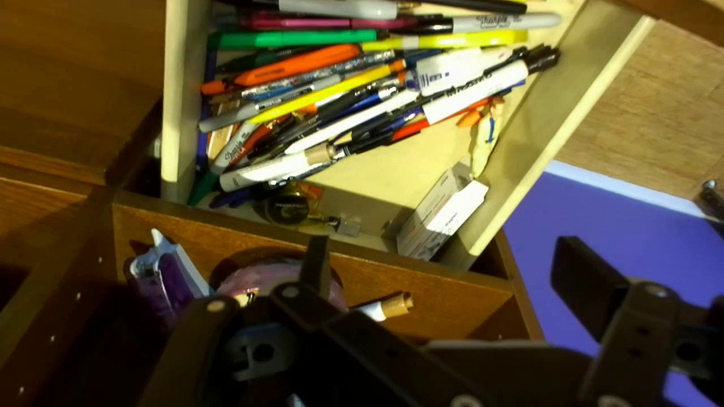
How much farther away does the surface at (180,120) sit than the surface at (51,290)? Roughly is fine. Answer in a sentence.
Relative to the camera, the surface at (180,120) is deeper than the surface at (51,290) by 7 centimetres.
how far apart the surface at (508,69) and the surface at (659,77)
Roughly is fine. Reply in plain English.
Straight-line distance, the surface at (508,69) to the surface at (659,77): 153 centimetres.
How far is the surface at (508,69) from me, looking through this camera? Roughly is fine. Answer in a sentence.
The scene depth at the surface at (508,69) is 34 centimetres.
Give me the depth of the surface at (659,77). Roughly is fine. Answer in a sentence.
The z-distance from the camera to the surface at (659,77) is 150 centimetres.
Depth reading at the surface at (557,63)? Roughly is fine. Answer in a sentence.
In this image, the depth of the surface at (557,63) is roughly 35 centimetres.
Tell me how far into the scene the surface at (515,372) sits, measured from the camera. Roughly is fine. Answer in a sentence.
The scene depth at the surface at (515,372) is 9 centimetres.
